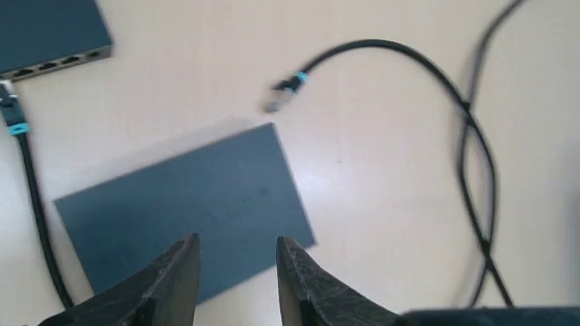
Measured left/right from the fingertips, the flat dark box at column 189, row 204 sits four centimetres to the left.
